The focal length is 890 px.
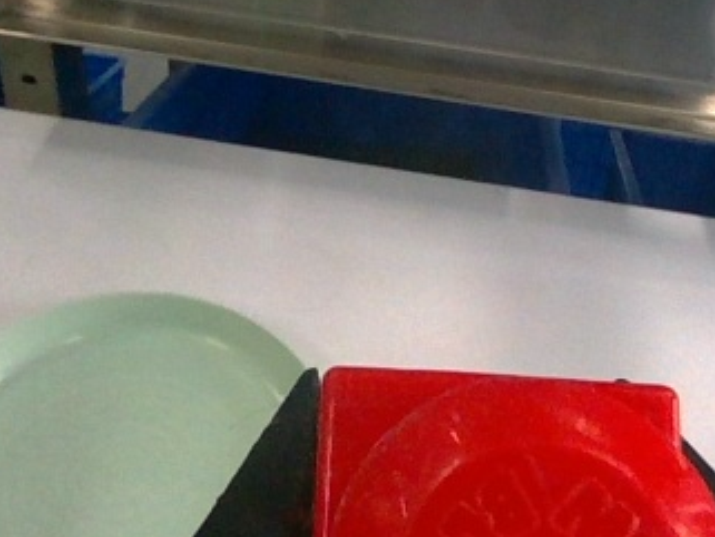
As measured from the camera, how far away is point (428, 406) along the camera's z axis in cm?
7.4

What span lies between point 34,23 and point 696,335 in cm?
42.6

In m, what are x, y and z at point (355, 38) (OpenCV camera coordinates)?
(-0.001, -0.129, 0.489)

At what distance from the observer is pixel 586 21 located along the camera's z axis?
0.463 m

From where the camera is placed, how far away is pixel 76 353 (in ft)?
1.452

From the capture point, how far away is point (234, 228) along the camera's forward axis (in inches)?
20.85

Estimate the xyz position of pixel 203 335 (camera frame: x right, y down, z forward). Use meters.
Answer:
(-0.077, 0.033, 0.456)

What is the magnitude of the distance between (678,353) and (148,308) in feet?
0.932

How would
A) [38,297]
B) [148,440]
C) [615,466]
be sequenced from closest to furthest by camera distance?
[615,466], [148,440], [38,297]

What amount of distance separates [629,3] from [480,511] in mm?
440

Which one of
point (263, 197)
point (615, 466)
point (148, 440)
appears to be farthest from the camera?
point (263, 197)

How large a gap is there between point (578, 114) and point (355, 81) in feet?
0.425

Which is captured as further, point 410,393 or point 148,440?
point 148,440

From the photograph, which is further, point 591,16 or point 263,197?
point 263,197

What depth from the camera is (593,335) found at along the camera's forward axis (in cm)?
49.0

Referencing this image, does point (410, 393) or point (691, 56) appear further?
point (691, 56)

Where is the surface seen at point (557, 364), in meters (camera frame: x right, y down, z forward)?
(0.106, 0.050, 0.472)

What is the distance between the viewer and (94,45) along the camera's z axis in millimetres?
516

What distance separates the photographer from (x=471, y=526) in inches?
2.60

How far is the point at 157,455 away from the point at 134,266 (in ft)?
0.430

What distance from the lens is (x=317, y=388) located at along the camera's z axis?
0.292ft

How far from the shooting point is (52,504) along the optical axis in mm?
384

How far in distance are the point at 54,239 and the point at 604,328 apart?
1.032 feet
